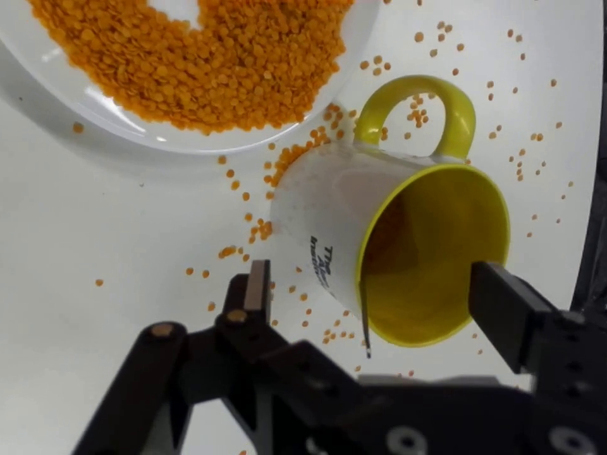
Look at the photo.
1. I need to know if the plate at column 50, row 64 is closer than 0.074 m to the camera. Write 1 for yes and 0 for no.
0
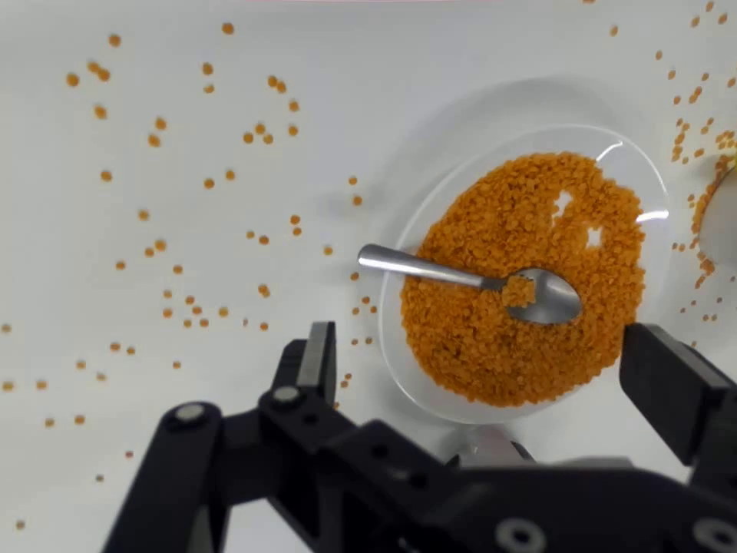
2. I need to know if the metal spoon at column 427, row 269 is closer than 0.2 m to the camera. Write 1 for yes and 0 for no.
0
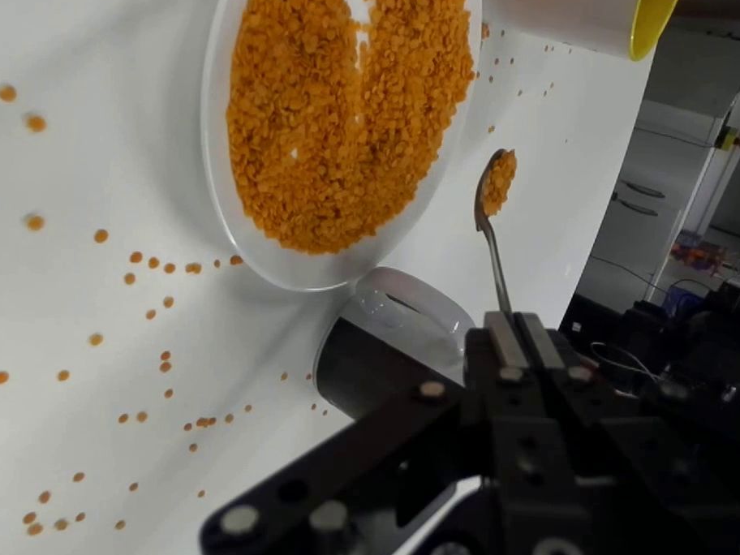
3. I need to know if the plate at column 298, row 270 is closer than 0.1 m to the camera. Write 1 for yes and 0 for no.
0
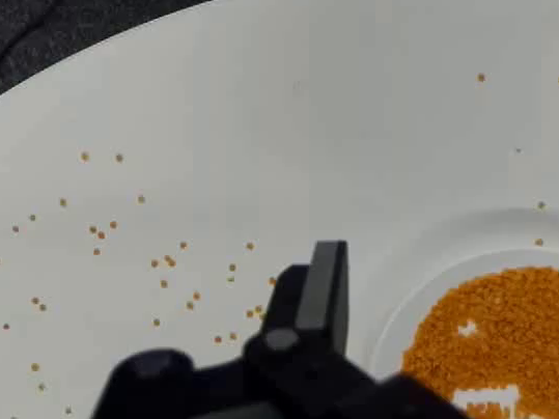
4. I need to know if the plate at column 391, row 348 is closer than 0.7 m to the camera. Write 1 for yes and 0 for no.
1
